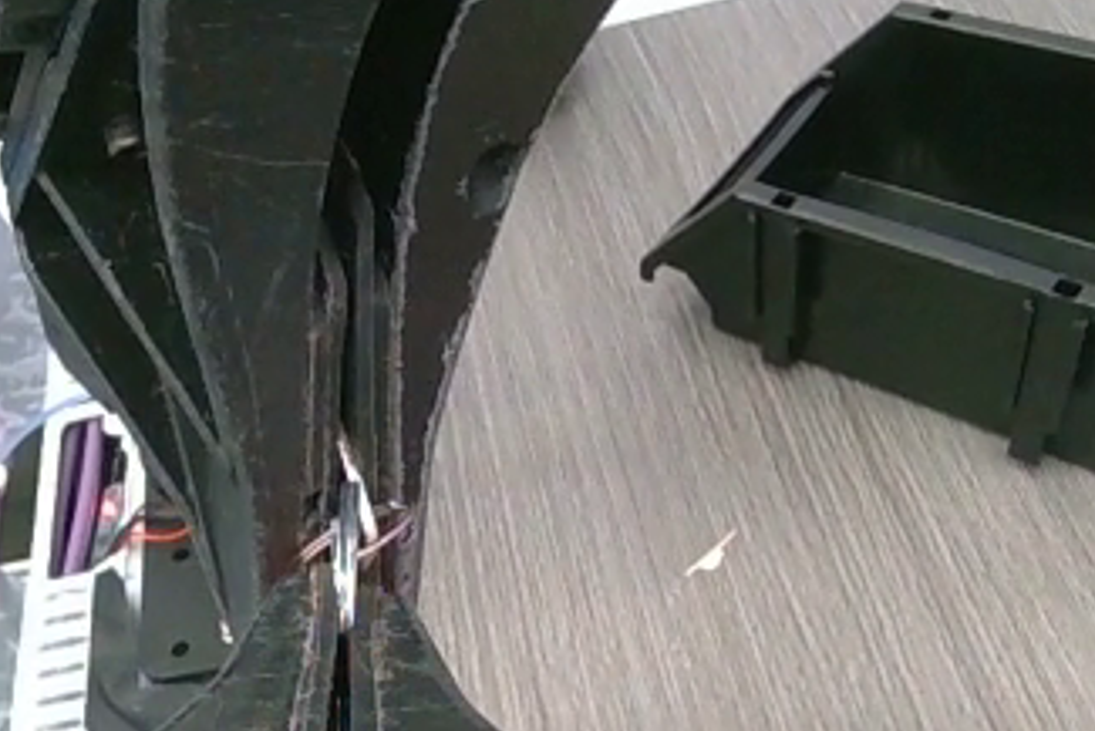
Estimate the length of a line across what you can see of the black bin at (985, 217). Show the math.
Physical span ≈ 13.0 cm
Edge pixels: (906, 396), (1045, 34)
Span in pixels = √((1045 - 906)² + (396 - 34)²) = 388 px
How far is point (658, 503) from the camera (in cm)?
44.9
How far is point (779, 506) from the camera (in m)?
0.437
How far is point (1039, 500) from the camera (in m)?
0.418
